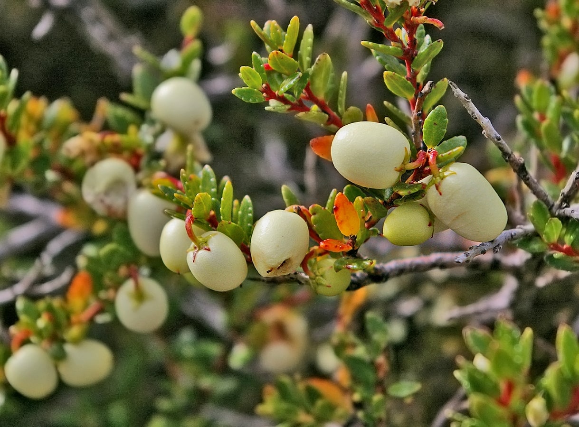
Q1. From the camera's point of view, which is nearer: the round fruit at pixel 369,153 or the thin twig at pixel 424,266?
A1. the round fruit

Q2. how wide would u say the thin twig at pixel 424,266 is
A2. approx. 0.2 centimetres

Q3. Next, the distance between the small green leaf at pixel 246,217 and the round fruit at pixel 369,153.
A3. approx. 2.1 centimetres

Q4. Work out how far the pale green berry at pixel 468,203 is from the camera's viewpoint.
A4. approx. 9.9 centimetres

